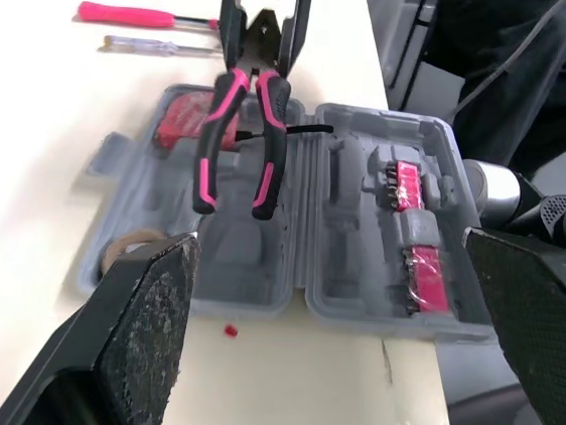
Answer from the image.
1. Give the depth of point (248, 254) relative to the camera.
About 23.7 cm.
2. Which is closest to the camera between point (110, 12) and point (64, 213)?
Point (64, 213).
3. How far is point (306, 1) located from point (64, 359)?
About 23.8 cm.
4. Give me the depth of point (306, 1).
About 23.7 cm.
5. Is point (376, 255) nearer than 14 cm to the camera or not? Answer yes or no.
No.
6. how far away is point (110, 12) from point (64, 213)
About 27.4 cm.
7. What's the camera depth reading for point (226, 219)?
About 25.5 cm.
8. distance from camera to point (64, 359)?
About 5.8 cm.
